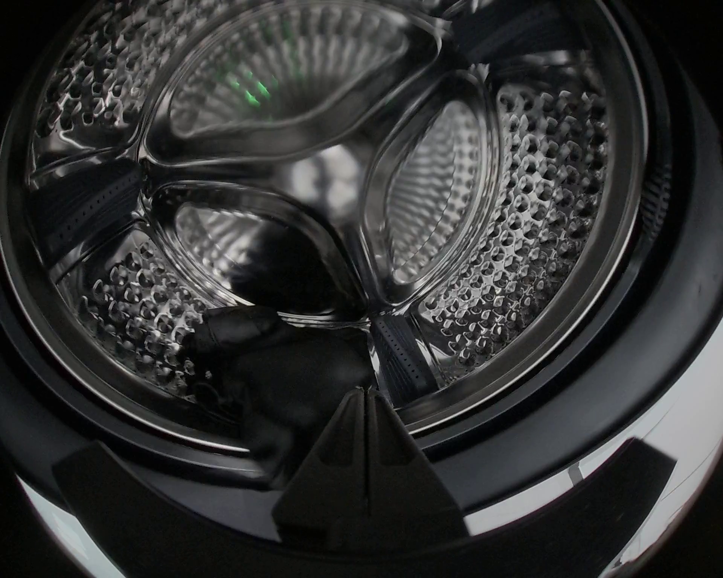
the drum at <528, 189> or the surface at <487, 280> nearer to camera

The drum at <528, 189> is closest.

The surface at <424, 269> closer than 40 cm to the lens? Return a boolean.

true

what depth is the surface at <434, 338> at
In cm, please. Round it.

Looks like 29 cm.

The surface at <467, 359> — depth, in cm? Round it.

Estimated at 23 cm.

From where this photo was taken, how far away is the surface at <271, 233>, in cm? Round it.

The camera is 23 cm from the surface at <271, 233>.

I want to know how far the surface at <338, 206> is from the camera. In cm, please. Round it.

It's roughly 21 cm from the lens.

